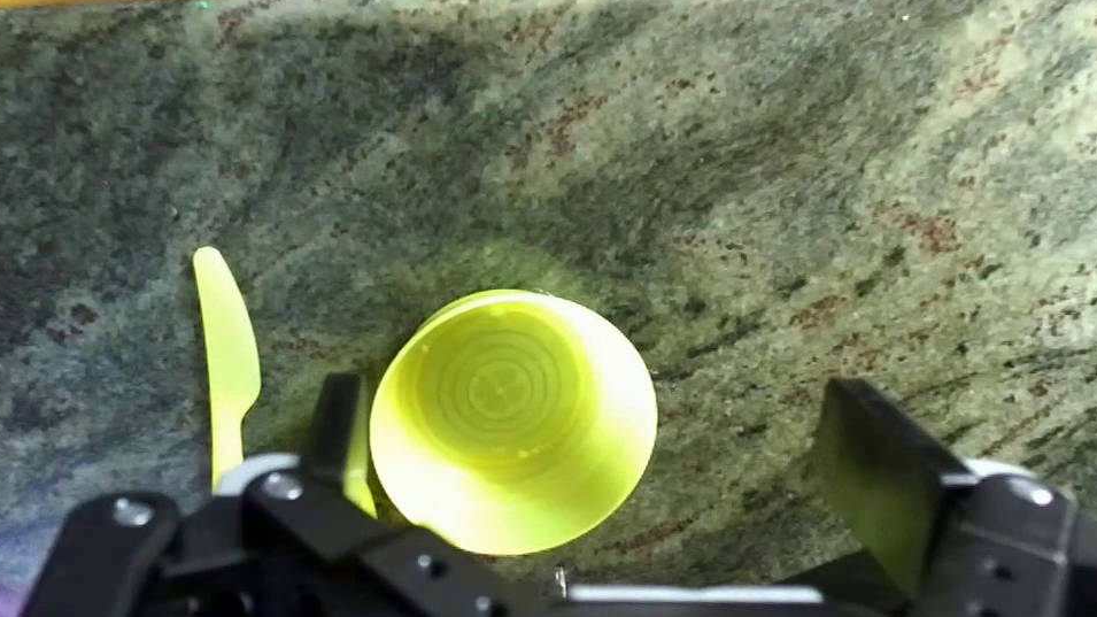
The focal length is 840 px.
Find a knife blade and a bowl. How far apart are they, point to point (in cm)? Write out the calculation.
Knife blade: pixel (225, 353), depth ≈ 37.8 cm
Bowl: pixel (514, 419), depth ≈ 39.8 cm
Difference in the image plane ≈ 13.5 cm
Depth difference = 39.8 - 37.8 = 2.0 cm
Total distance = √(difference in the image plane² + depth difference²) = √(13.5² + 2.0²) = 13.6 cm
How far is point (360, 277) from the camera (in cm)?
37.4
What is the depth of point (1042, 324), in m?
0.40
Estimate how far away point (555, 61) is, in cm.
35.0
